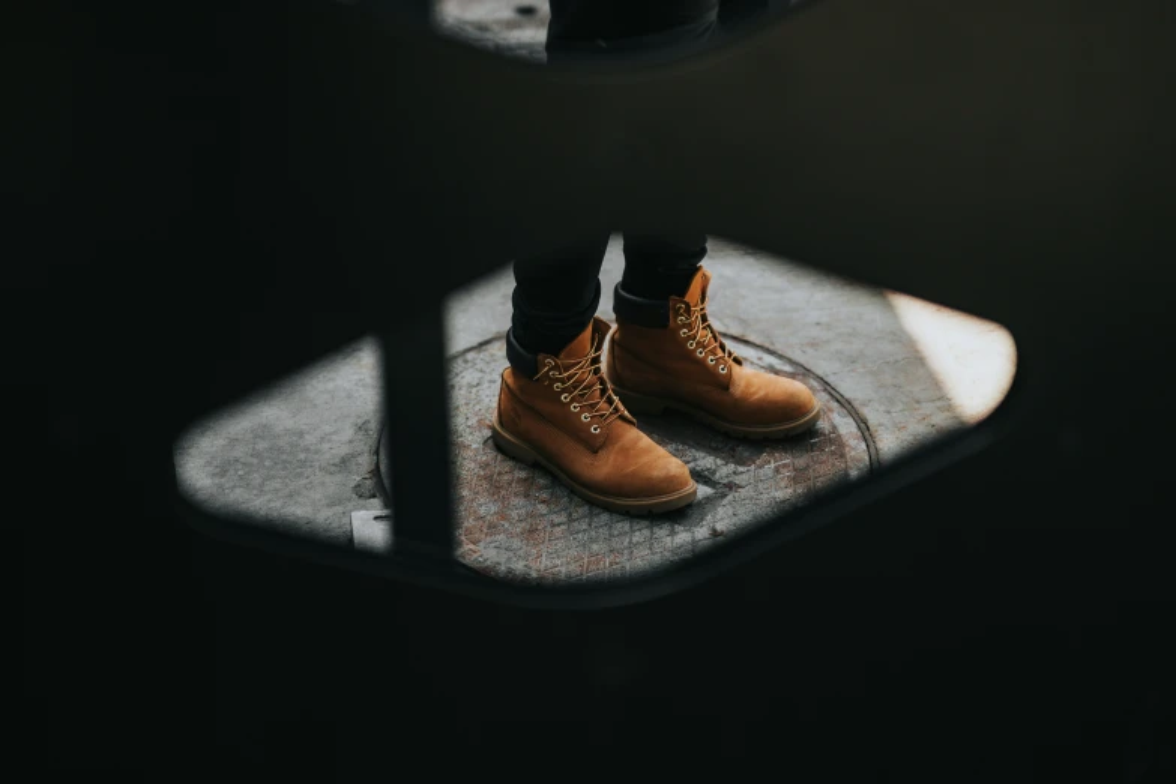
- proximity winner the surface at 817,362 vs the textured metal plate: textured metal plate
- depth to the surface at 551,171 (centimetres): 162
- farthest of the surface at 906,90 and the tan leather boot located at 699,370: tan leather boot located at 699,370
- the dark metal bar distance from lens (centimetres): 248
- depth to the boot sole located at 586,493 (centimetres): 259
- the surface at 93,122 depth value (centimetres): 156
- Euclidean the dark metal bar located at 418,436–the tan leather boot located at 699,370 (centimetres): 44
